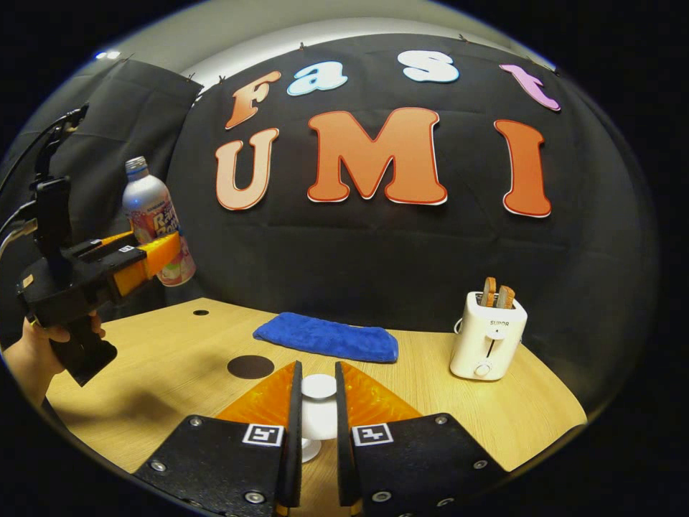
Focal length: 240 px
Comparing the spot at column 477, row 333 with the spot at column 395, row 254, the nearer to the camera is the spot at column 477, row 333.
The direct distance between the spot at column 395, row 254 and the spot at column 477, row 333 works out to 0.288 metres.
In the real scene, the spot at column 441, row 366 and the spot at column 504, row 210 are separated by 0.403 metres, point to point.
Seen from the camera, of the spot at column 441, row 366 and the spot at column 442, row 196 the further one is the spot at column 442, row 196.
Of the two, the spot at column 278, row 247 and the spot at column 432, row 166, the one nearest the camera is the spot at column 432, row 166.
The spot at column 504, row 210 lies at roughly 0.413 metres from the camera.
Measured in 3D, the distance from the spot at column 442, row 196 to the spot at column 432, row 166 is 0.083 metres.
